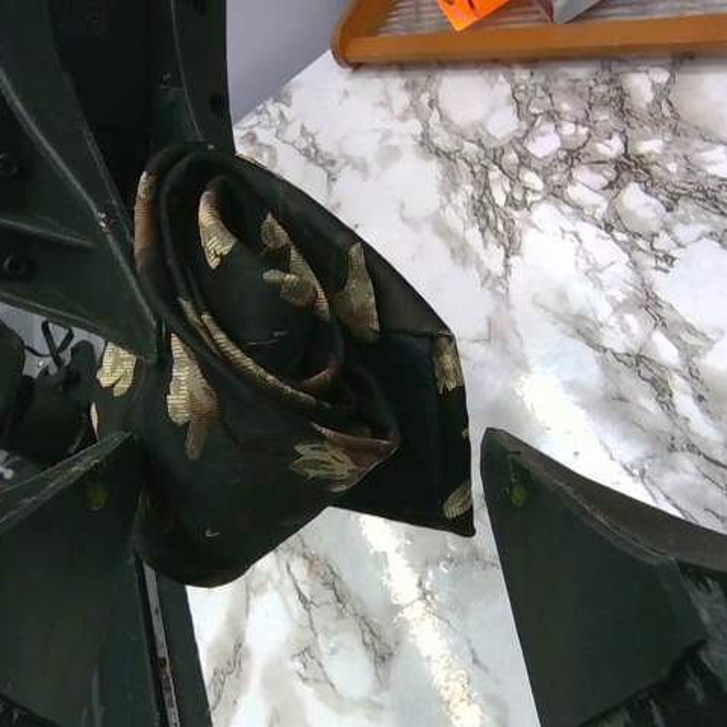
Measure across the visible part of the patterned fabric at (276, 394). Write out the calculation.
Physical span ≈ 9.5 cm
Edges: (230, 156), (302, 525)
Span in the image = √((302 - 230)² + (525 - 156)²) = 376 px
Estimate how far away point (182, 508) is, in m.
0.142
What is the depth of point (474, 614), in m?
0.296
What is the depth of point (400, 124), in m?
0.495
